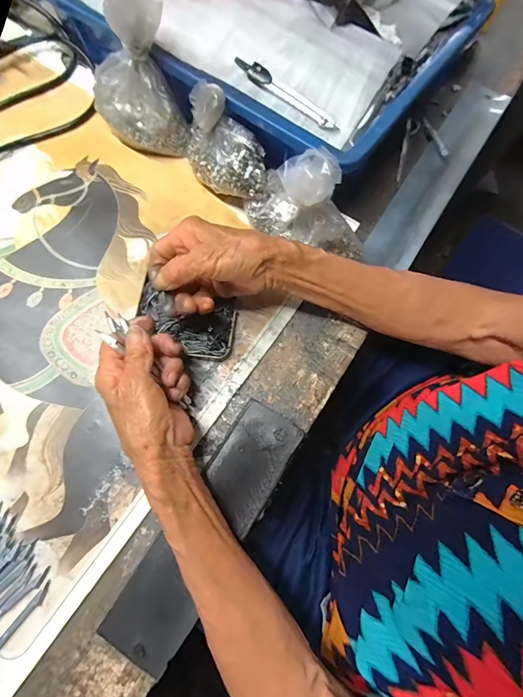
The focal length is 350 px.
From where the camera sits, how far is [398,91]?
0.341 m

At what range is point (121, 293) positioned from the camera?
0.350 metres

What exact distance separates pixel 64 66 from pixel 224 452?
1.738 feet

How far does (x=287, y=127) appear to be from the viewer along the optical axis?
1.060 feet

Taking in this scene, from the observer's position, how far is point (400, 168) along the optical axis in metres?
0.417

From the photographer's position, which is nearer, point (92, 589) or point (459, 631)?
point (459, 631)

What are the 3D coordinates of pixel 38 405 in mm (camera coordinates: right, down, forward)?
(-208, 53, 318)

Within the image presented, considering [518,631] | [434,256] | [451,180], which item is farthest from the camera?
[434,256]

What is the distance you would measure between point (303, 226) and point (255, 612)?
1.040 feet

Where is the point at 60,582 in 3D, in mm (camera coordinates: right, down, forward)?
(-164, 191, 276)

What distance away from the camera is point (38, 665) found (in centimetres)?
25.7

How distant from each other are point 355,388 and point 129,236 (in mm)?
306

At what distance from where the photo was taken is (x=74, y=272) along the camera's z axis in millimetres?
361

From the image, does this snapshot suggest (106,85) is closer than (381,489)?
No

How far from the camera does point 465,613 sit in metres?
0.199

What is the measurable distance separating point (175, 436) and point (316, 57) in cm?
35.8

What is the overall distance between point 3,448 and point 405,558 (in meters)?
0.340

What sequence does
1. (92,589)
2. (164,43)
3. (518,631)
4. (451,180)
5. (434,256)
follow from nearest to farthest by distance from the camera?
1. (518,631)
2. (92,589)
3. (164,43)
4. (451,180)
5. (434,256)

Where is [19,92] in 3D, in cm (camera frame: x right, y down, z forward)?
(-30.6, -32.3, 43.6)

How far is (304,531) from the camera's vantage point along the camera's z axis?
33.8 cm

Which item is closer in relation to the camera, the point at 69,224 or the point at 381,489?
the point at 381,489

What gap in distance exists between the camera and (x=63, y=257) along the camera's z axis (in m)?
0.366

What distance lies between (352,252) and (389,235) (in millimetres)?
58
